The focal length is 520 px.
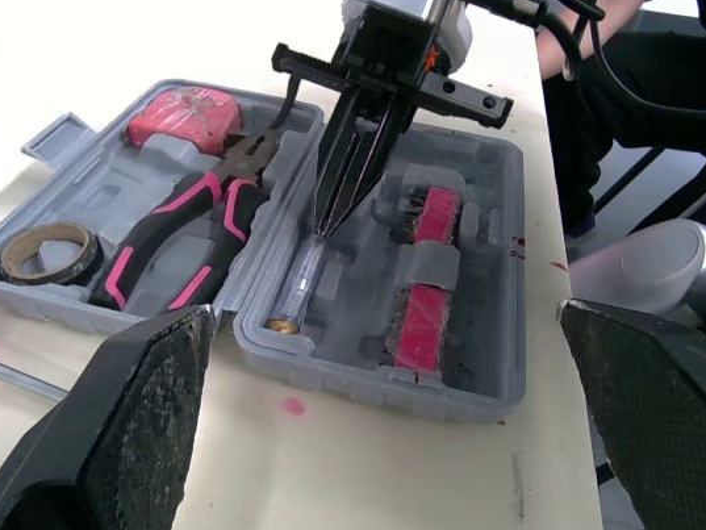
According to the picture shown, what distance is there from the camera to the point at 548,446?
20.5cm

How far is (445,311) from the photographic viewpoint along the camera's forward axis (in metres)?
0.221

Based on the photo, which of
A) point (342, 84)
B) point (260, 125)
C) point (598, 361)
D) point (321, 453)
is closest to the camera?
point (598, 361)

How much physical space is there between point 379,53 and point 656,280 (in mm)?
309

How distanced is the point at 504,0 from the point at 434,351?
13.3cm

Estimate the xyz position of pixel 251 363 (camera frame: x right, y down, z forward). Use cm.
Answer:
(-4.1, 4.0, 20.8)

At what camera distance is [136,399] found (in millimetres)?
65

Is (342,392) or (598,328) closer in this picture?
(598,328)

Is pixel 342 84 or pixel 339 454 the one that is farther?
pixel 342 84

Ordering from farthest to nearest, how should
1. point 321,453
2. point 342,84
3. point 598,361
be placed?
point 342,84, point 321,453, point 598,361

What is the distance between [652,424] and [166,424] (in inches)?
2.78

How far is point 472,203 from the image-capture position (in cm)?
28.1

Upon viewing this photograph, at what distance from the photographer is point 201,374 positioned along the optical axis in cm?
9.5

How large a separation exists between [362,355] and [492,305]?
66 mm

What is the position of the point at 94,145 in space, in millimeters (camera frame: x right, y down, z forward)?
(-148, -68, 290)

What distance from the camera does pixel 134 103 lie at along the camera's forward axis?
322mm

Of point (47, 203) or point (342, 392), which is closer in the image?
point (342, 392)

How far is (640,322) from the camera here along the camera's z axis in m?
0.081

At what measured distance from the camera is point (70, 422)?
0.059m

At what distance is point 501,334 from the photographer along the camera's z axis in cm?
21.9

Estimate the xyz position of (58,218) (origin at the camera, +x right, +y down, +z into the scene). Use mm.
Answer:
(-146, -23, 252)

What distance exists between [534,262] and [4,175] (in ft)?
0.997

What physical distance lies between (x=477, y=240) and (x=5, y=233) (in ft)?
0.750
